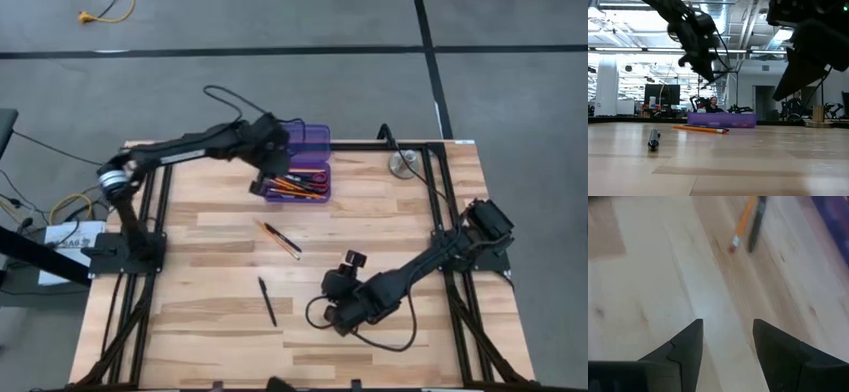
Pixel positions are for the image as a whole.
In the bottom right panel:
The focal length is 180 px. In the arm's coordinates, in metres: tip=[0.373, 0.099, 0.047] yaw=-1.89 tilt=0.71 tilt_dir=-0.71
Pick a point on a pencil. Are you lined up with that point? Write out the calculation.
Pencil: at (743, 223)
Going straight down, the gripper lands at: (701, 333)
Gap right in the image ≈ 0.053 m
Gap up in the image ≈ 0.139 m
Image right, in the arm's axes = (cos(yaw), sin(yaw)) = (cos(-1.89), sin(-1.89)) = (-0.314, -0.949)
Image up, in the arm's axes = (-sin(yaw), cos(yaw)) = (0.949, -0.314)
Move = gap right * image right + gap up * image up = 0.053 * (-0.314, -0.949) + 0.139 * (0.949, -0.314) = (0.115, -0.094) m
New position = tip + move = (0.373, 0.099) + (0.115, -0.094) = (0.488, 0.005) m
Distance to move = sqrt(0.115^2 + (-0.094)^2) = 0.149 m
Lined up (within 0.02 m)? 0.149 >= 0.02, so no
